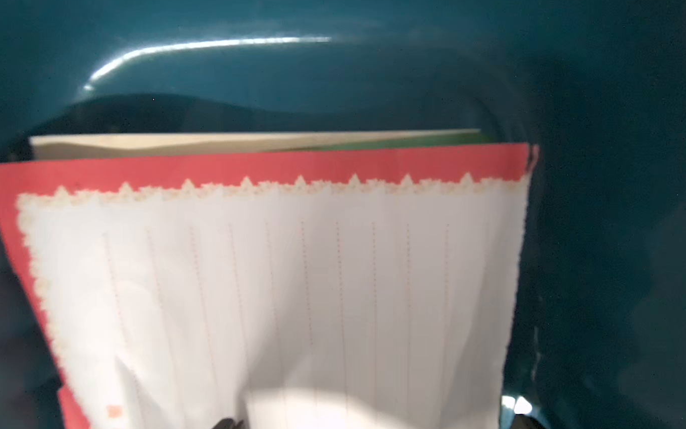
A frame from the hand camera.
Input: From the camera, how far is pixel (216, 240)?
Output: 8.7 cm
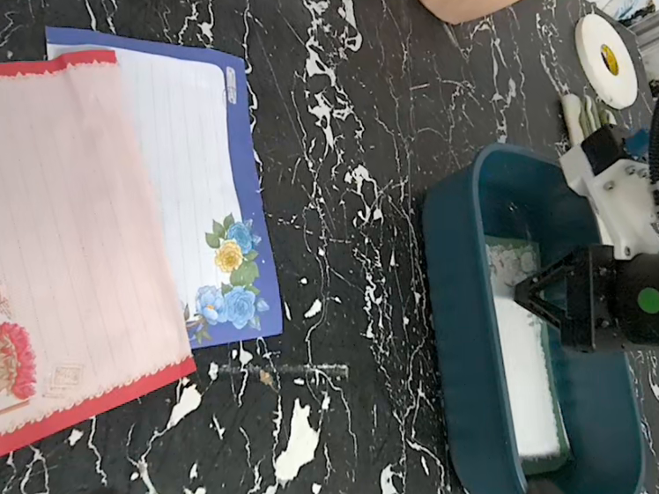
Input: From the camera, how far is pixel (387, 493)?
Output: 38.1 cm
